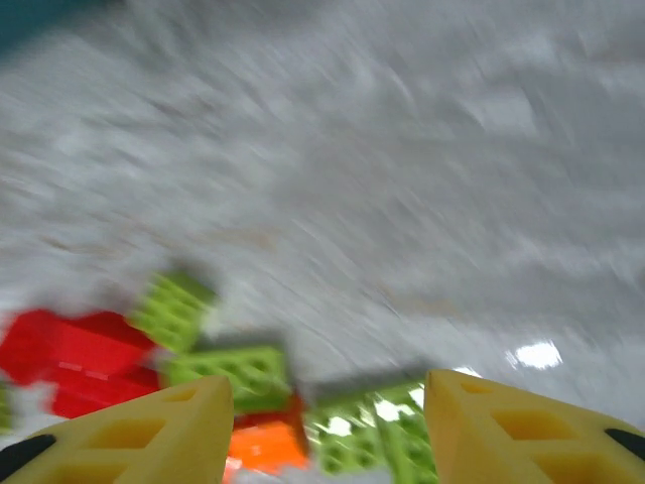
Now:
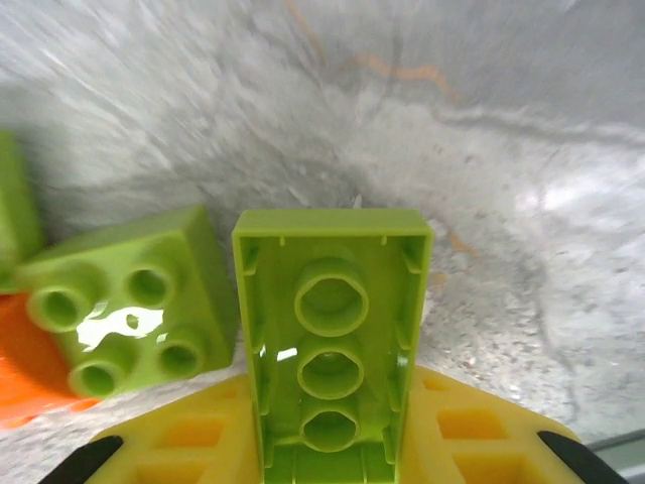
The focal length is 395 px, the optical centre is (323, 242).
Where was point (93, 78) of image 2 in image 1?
[308, 320]
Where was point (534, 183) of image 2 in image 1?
[510, 349]
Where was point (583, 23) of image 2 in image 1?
[511, 278]
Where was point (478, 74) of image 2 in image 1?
[467, 303]
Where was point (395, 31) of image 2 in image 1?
[426, 291]
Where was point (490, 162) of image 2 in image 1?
[483, 341]
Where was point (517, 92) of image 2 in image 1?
[488, 309]
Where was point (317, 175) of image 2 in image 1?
[400, 352]
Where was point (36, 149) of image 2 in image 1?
[286, 348]
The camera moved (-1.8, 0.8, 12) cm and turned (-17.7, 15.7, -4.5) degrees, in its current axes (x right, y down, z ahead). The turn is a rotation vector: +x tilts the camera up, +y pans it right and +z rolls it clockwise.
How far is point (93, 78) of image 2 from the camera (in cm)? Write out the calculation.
Same point in image 1: (308, 320)
Lens distortion: small
With the camera's turn undone = (308, 320) rotated by (17.7, -15.7, 4.5) degrees = (194, 191)
Shift in y = 191 − 78 = 113 px
Pixels from centre = 191 − 242 = -51 px
Depth = (focal length × move down − pixels from centre × move ahead) ÷ shift = (395 × 0.8 − (-51) × 12) ÷ 113 = (316 − (-612)) ÷ 113 = 928 ÷ 113 = 8.2 cm
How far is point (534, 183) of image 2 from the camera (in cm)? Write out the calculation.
Same point in image 1: (510, 349)
Lens distortion: small
With the camera's turn undone = (510, 349) rotated by (17.7, -15.7, 4.5) degrees = (382, 229)
Shift in x = 382 − 534 = -152 px
Pixels from centre = 382 − 323 = 59 px
Depth = (focal length × move right − pixels from centre × move ahead) ÷ shift = (395 × (-1.8) − 59 × 12) ÷ (-152) = (-711 − 708) ÷ (-152) = -1419 ÷ (-152) = 9.3 cm
